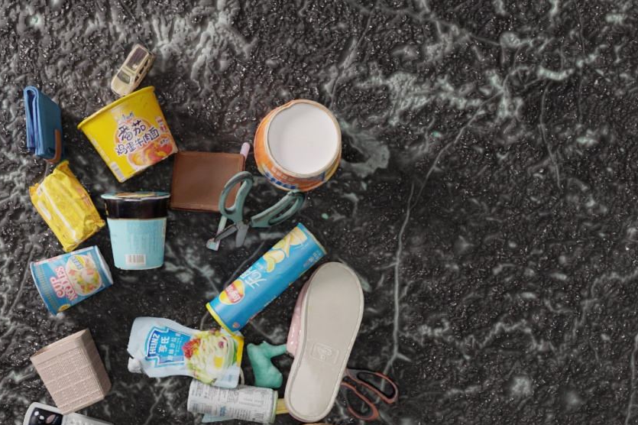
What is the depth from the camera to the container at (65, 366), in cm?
116.1
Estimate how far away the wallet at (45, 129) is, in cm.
111.2
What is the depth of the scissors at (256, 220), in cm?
114.6
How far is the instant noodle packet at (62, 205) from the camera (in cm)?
114.8
